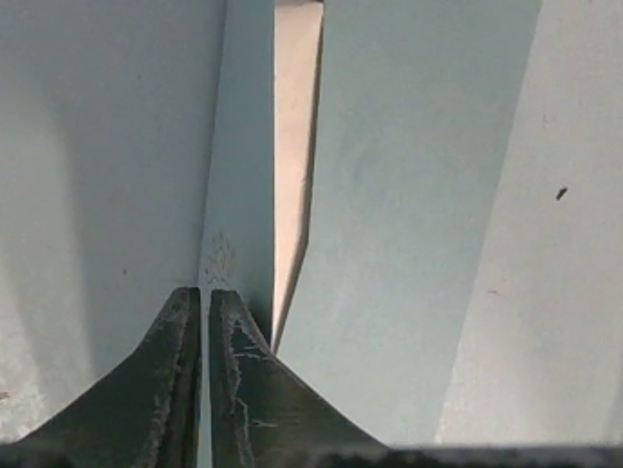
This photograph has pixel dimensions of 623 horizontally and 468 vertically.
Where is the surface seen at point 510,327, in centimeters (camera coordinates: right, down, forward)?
(7.2, 3.4, 29.9)

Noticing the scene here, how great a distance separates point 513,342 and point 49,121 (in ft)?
0.692

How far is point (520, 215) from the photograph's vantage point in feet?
0.899

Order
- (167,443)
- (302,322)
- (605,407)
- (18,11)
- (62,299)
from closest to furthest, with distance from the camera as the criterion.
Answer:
(167,443)
(18,11)
(62,299)
(302,322)
(605,407)

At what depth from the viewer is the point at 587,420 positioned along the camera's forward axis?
14.93 inches

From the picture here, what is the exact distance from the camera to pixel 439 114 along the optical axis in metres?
0.225

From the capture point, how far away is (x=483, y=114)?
0.238m

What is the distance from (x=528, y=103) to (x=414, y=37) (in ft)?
0.203

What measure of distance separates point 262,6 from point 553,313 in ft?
0.656

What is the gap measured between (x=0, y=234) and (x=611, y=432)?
1.109 feet

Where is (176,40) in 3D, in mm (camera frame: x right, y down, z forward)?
(-29, -41, 163)

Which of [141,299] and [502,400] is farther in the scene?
[502,400]

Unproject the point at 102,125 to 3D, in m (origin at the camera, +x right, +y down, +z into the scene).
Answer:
(-0.044, -0.023, 0.159)

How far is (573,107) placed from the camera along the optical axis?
0.881 feet

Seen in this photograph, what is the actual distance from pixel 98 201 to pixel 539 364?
8.58 inches

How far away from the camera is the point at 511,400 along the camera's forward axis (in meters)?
0.323

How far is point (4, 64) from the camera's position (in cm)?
14.1

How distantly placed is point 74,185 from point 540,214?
0.177m

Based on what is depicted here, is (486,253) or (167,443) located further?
(486,253)

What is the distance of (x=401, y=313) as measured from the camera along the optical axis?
0.252m

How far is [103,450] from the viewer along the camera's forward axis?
0.074m

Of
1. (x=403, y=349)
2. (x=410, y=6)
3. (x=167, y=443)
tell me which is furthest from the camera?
(x=403, y=349)

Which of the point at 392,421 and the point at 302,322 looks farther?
the point at 392,421
